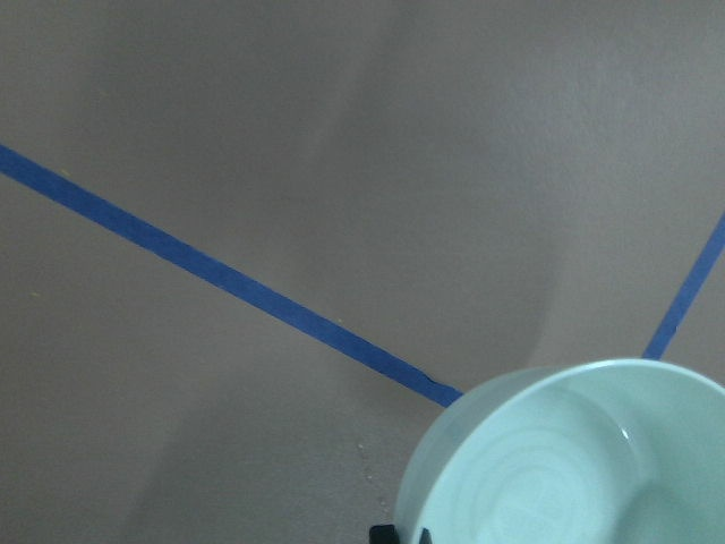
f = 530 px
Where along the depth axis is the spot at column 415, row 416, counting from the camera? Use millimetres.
Roughly 224 millimetres.
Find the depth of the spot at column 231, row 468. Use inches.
Roughly 8.4 inches.
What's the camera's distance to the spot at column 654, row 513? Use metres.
Roughly 0.198 metres.
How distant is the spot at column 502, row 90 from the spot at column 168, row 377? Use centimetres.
Roughly 17.4 centimetres.
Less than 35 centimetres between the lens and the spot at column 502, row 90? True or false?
True.
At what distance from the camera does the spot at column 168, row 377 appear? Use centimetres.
Roughly 20.5 centimetres.
